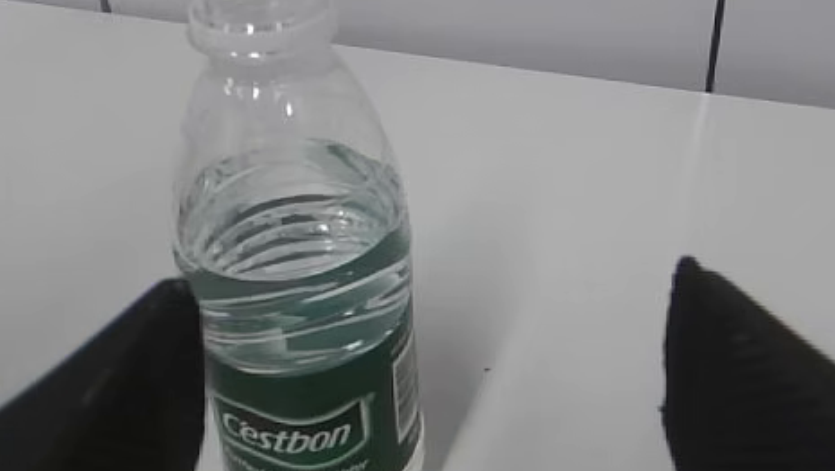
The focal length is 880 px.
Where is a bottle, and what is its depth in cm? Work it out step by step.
Location: (298, 331)
Edges: (174, 252), (411, 237)
Span in the image = sqrt((411 - 174)^2 + (252 - 237)^2) = 237 px
Physical span ≈ 5.8 cm
Depth = focal length * physical span / span in the image = 880 * 5.8 / 237 = 21.5 cm
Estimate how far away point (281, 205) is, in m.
0.21
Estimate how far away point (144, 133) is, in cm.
46.4
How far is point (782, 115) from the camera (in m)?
0.45
